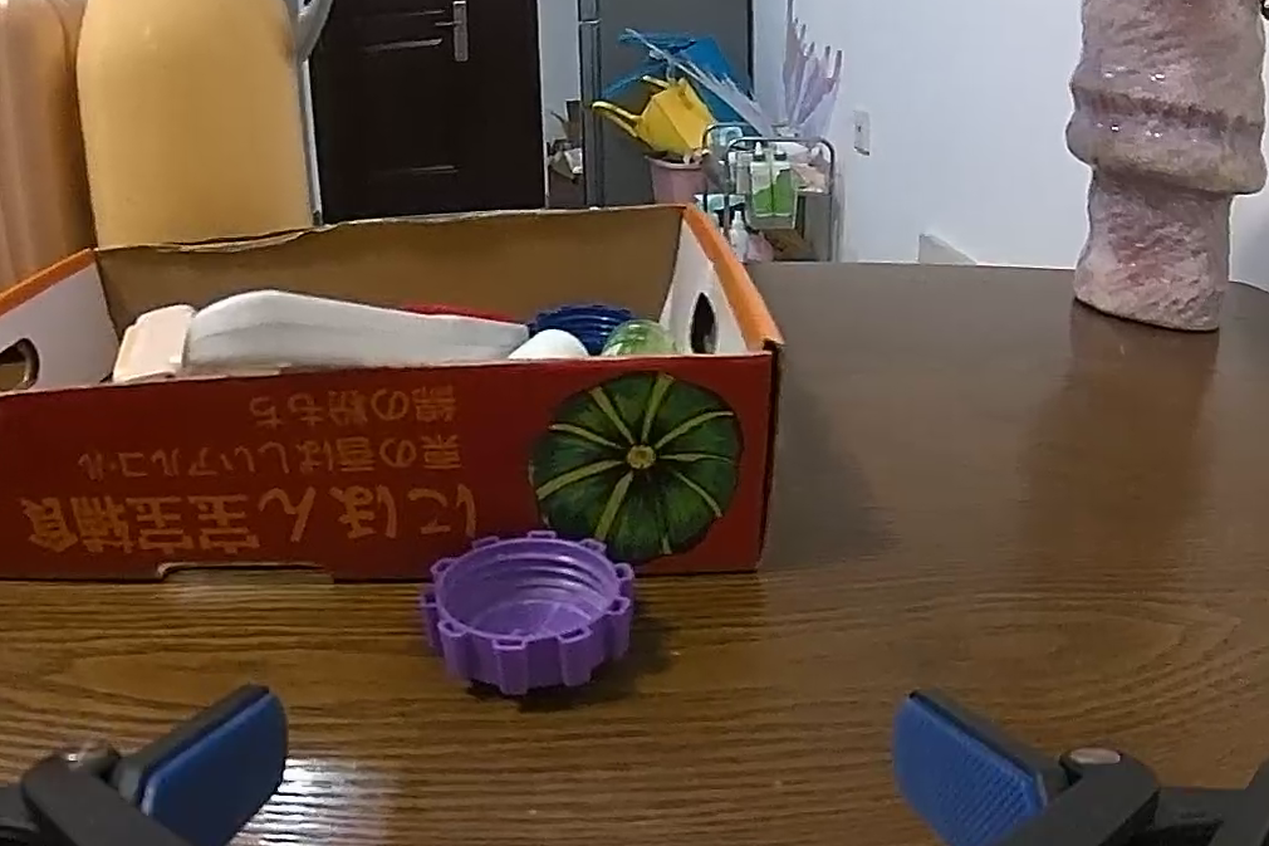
The real-world width of the purple cap is close to 2 inches.
